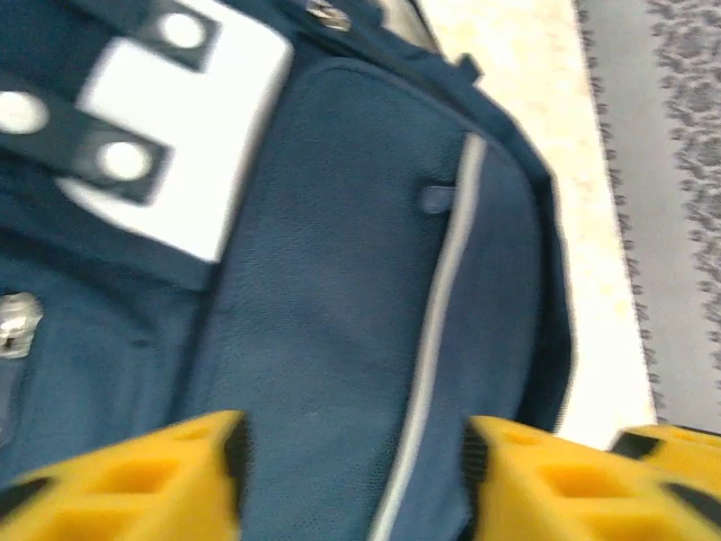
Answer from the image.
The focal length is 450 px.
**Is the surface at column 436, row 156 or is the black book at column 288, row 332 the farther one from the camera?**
I can't spot any black book.

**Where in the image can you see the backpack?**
column 327, row 282

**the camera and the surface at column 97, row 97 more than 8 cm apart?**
Yep.

